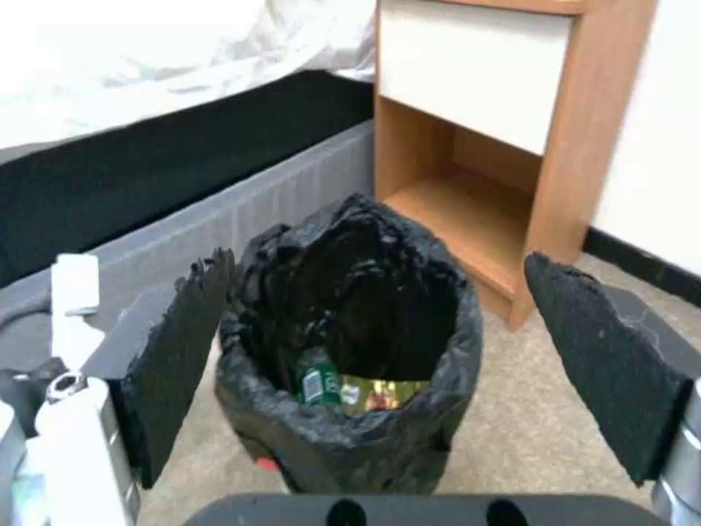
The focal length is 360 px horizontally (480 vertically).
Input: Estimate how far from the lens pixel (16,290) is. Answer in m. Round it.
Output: 0.53 meters
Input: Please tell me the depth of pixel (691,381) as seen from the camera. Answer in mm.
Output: 69 millimeters
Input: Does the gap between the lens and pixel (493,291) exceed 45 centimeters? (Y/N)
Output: Y
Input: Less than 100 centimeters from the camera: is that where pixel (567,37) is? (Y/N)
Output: Y
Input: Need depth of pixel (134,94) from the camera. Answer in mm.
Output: 514 millimeters
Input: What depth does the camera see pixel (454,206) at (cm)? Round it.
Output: 88 centimeters
